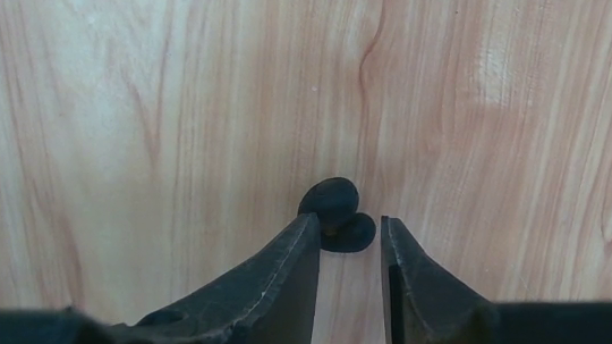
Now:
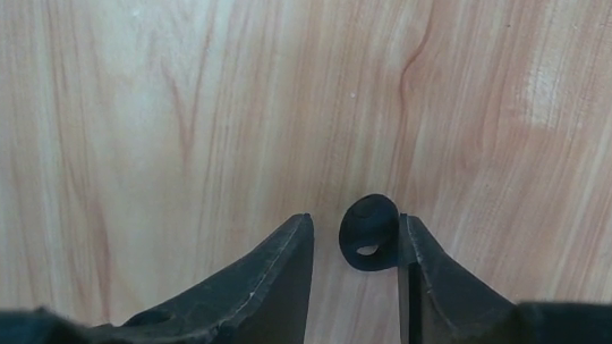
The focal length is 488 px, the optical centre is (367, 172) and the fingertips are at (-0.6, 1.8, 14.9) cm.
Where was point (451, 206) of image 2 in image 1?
[418, 189]
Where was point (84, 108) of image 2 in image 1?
[43, 121]
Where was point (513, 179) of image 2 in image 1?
[474, 159]
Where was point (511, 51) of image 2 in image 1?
[461, 36]
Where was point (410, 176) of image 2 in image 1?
[377, 163]
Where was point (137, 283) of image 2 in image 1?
[112, 296]
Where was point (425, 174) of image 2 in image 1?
[391, 160]
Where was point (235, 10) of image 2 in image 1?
[191, 13]
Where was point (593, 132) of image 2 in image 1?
[543, 107]
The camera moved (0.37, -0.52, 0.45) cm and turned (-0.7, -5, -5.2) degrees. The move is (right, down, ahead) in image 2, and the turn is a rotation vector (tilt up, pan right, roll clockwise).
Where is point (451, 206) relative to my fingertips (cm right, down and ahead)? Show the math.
Same point in image 1: (418, 189)
Lens distortion: small
Without the rotation = (418, 189) rotated by (0.7, 5, 5.2) degrees = (460, 190)
Shift in y = 190 - 206 = -16 px
Pixels from centre = 190 - 172 = 18 px
Depth = (focal length · move down - pixels from centre · move ahead) / shift = (488 · (-0.52) - 18 · 0.45) / (-16) = (-253.76 - 8.1) / (-16) = -261.86 / (-16) = 16.4 cm
Right of the camera = (x - centre x) · depth / focal length = (451 - 367) · 16.4 / 488 = 2.8 cm
Down from the camera = (y - centre y) · depth / focal length = (206 - 172) · 16.4 / 488 = 1.1 cm
Offset = (right, down, depth) - fingertips = (2.8, 1.1, 16.4) - (-0.6, 1.8, 14.9) = (3.4, -0.7, 1.5) cm
Between the fingers? maybe
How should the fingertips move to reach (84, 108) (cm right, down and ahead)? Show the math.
Same point in image 1: (43, 121)
Lens distortion: small
Without the rotation = (43, 121) rotated by (0.7, 5, 5.2) degrees = (106, 92)
Shift in x = 106 - 84 = 22 px
Pixels from centre = 106 - 367 = -261 px
Depth = (focal length · move right - pixels from centre · move ahead) / shift = (488 · 0.37 - (-261) · 0.45) / 22 = (180.56 - (-117.45)) / 22 = 298.01 / 22 = 13.5 cm
Right of the camera = (x - centre x) · depth / focal length = (84 - 367) · 13.5 / 488 = -7.8 cm
Down from the camera = (y - centre y) · depth / focal length = (108 - 172) · 13.5 / 488 = -1.8 cm
Offset = (right, down, depth) - fingertips = (-7.8, -1.8, 13.5) - (-0.6, 1.8, 14.9) = (-7.2, -3.6, -1.4) cm
Between the fingers? no
